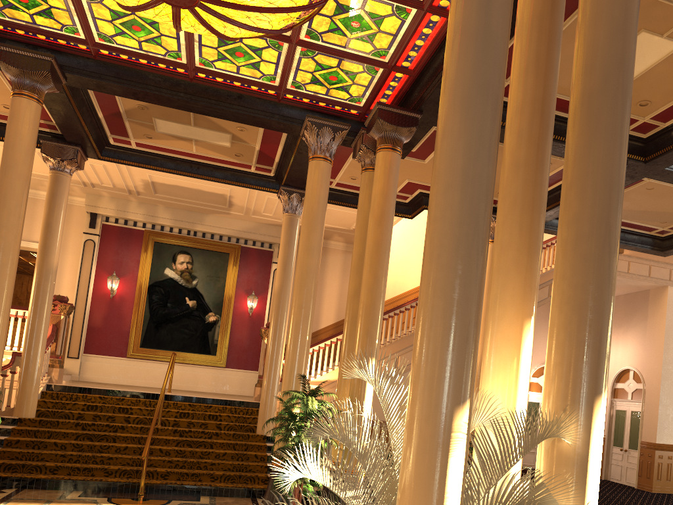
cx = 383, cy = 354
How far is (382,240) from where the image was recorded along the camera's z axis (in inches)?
309

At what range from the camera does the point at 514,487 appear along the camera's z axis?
3257mm

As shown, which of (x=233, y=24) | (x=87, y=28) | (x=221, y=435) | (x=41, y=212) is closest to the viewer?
(x=233, y=24)

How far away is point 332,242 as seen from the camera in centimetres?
1703

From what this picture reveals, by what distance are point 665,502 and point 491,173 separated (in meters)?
13.5

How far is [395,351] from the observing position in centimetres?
1349

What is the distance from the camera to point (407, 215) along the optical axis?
1273cm

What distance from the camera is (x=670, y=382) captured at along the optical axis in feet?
52.0

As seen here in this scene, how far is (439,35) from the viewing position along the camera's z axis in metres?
6.62

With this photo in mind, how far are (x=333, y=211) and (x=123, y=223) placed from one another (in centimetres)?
579

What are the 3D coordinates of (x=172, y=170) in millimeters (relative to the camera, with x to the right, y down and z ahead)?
(-4197, -3643, 11336)

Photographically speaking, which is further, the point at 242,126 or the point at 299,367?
the point at 242,126

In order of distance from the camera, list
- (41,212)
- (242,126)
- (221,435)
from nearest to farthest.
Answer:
(242,126), (221,435), (41,212)

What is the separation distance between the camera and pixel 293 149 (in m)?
9.88

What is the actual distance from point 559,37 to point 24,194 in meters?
6.80

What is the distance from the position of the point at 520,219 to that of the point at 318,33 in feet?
14.5

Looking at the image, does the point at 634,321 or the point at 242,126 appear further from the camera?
the point at 634,321

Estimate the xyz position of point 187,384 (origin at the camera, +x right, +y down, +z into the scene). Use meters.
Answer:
(-5.25, 0.81, 15.52)

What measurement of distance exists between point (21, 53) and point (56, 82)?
1.66 ft

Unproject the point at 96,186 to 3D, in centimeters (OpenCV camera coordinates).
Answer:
(-705, -411, 1400)

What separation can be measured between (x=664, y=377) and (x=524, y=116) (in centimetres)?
1376

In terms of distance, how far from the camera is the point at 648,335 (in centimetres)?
1643

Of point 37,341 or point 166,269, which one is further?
point 166,269
